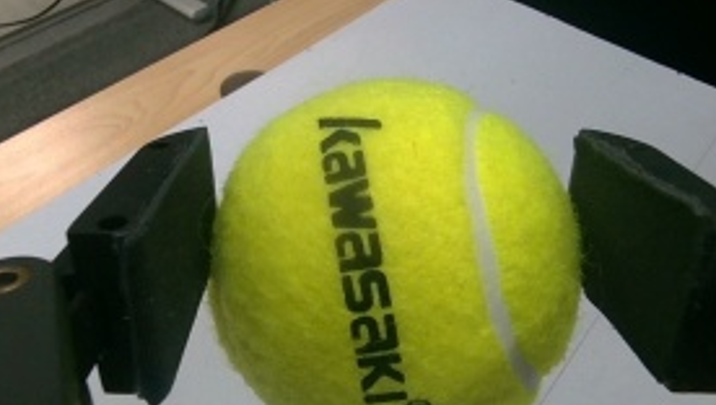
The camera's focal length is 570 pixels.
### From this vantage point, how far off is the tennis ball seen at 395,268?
6.6cm

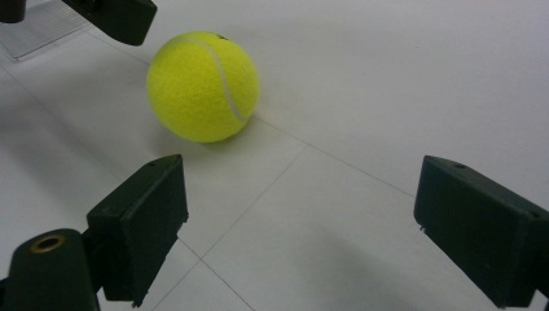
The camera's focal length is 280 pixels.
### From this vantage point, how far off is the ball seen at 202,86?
14.5cm

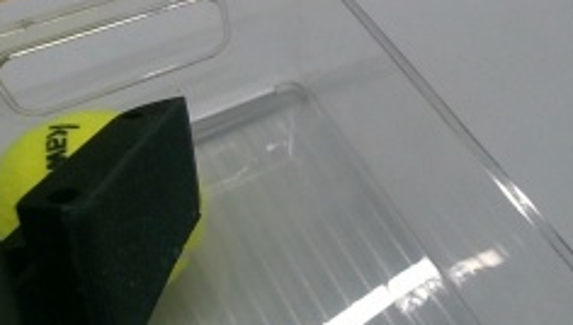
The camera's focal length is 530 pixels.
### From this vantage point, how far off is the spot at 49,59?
27.3cm

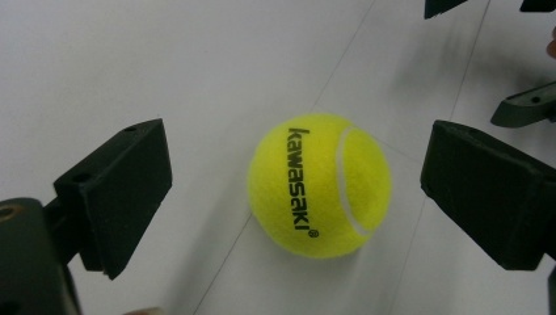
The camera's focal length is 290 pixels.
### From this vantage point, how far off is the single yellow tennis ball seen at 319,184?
10.5cm

